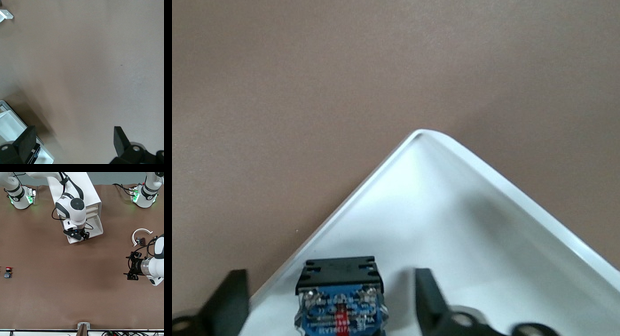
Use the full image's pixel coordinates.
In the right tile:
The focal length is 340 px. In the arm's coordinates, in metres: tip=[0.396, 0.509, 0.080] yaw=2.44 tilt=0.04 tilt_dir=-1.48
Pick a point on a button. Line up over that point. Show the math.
Button: at (338, 314)
Going straight down, the gripper lands at: (330, 279)
Gap right in the image: about 0.006 m
Gap up in the image: about 0.000 m
Image right, in the arm's axes = (cos(yaw), sin(yaw)) = (cos(2.44), sin(2.44)) = (-0.764, 0.645)
Image up, in the arm's axes = (-sin(yaw), cos(yaw)) = (-0.645, -0.764)
Move = gap right * image right + gap up * image up = 0.006 * (-0.764, 0.645) + 0.000 * (-0.645, -0.764) = (-0.005, 0.004) m
New position = tip + move = (0.396, 0.509) + (-0.005, 0.004) = (0.391, 0.513) m
Distance to move = sqrt((-0.005)^2 + 0.004^2) = 0.006 m
Lined up before moving (within 0.02 m)? 0.006 < 0.02, so yes
